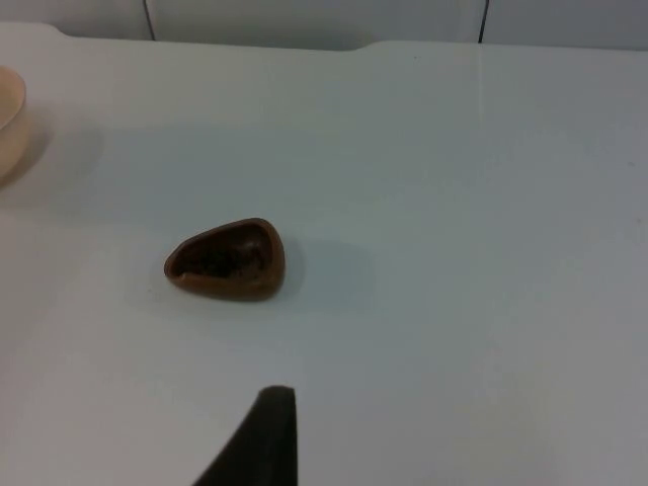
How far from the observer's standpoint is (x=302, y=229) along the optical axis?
0.538 m

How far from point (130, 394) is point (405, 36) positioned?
529 mm

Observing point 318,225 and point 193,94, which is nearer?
point 318,225

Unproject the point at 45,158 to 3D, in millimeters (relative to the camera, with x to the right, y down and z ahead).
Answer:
(-271, -100, 607)

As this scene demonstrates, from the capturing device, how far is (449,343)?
0.457m

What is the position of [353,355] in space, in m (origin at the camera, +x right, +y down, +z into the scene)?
(0.023, 0.070, 0.451)

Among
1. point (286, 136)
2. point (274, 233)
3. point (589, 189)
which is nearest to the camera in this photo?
point (274, 233)

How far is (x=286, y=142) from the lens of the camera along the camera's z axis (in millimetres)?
619

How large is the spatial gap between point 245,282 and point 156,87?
1.077 feet

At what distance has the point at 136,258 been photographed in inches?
20.40

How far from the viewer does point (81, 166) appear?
59.8cm

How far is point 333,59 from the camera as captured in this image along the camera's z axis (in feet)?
2.361

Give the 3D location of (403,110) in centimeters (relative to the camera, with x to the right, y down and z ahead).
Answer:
(8.5, -15.8, 65.0)

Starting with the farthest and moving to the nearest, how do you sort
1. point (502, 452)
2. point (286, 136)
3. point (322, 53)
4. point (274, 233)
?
point (322, 53) > point (286, 136) > point (274, 233) > point (502, 452)

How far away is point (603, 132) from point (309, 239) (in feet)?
1.066

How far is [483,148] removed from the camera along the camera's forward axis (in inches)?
23.88

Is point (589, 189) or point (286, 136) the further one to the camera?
point (286, 136)

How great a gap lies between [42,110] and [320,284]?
381mm

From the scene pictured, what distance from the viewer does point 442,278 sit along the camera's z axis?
498mm

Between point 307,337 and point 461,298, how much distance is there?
0.412 feet

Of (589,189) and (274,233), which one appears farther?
(589,189)

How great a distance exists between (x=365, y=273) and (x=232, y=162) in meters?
0.188

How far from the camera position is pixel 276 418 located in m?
0.101
